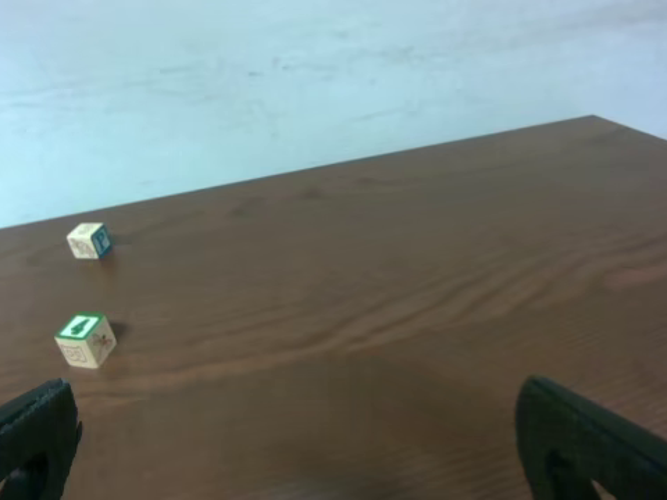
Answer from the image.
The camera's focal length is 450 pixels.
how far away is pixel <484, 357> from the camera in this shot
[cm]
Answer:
32.6
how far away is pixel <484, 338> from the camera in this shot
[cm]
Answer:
34.1
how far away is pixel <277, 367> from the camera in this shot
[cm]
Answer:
33.0
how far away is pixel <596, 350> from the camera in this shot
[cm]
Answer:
32.6
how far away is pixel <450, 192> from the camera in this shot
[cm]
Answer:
53.7
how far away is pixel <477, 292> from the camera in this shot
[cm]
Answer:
38.6
